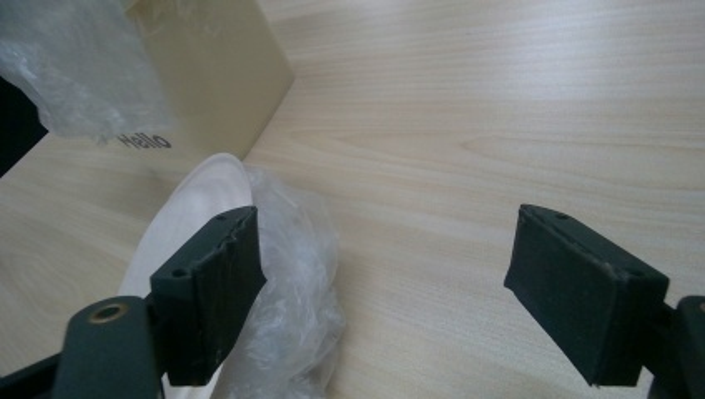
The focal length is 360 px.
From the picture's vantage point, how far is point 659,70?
20.3 centimetres

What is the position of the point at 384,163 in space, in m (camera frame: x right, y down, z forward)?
(0.022, -0.024, 0.246)

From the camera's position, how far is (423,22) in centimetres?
32.8

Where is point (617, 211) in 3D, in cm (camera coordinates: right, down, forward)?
(12.5, 0.6, 16.9)

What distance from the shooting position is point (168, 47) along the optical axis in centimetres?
24.3

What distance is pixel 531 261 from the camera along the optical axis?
89mm

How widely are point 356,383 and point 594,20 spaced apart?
0.276 m

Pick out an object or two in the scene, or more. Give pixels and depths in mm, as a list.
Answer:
- tub [216,59]: 276 mm

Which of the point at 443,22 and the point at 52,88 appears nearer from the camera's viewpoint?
the point at 52,88

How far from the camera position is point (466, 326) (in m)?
0.166

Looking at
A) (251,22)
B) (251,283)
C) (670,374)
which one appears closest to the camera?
(670,374)

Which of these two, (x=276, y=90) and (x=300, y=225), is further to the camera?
(x=276, y=90)

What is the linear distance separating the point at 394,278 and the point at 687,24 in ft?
0.752

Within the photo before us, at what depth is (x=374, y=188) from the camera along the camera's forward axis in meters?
0.236

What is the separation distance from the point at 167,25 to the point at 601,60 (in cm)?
28.0

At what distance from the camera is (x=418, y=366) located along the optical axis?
0.165 metres

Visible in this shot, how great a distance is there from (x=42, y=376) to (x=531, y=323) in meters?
0.164

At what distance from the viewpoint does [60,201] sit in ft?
1.350
